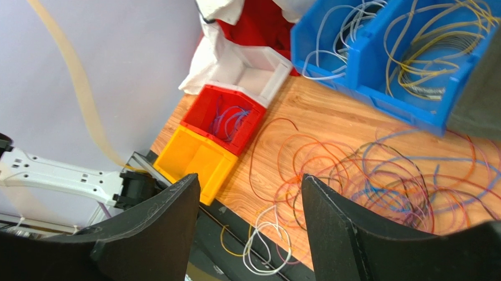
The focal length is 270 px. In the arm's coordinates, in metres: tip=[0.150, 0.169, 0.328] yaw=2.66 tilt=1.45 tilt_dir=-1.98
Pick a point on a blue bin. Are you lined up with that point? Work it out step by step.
Blue bin: pixel (425, 113)
Where the gripper would land, going straight down: (371, 259)
Gap right in the picture ≈ 0.121 m
Gap up in the picture ≈ 0.169 m
Picture right, in the arm's axes = (cos(yaw), sin(yaw)) = (cos(2.66), sin(2.66)) = (-0.886, 0.463)
Picture up, in the arm's axes = (-sin(yaw), cos(yaw)) = (-0.463, -0.886)
Move = gap right × picture right + gap up × picture up = 0.121 × (-0.886, 0.463) + 0.169 × (-0.463, -0.886) = (-0.185, -0.094) m
Goal = tip + move = (0.150, 0.169) + (-0.185, -0.094) = (-0.035, 0.075) m
Distance to move = √((-0.185)² + (-0.094)²) = 0.208 m
Lined up (within 0.02 m)? 0.208 ≥ 0.02, so no
